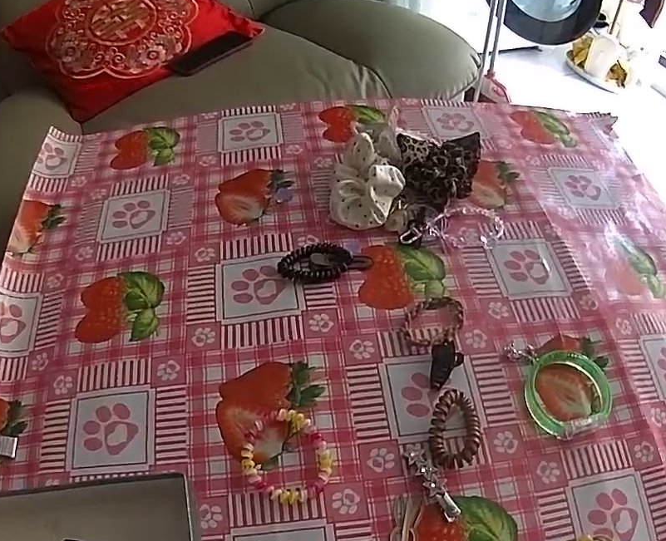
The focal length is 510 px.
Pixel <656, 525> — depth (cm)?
about 31.1 centimetres
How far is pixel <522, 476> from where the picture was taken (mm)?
about 340 millimetres
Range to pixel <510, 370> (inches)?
about 15.7 inches
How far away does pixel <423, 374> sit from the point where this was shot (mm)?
about 394 millimetres
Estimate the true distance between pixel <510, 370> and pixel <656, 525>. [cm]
about 18.0 centimetres
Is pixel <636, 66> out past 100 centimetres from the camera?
yep
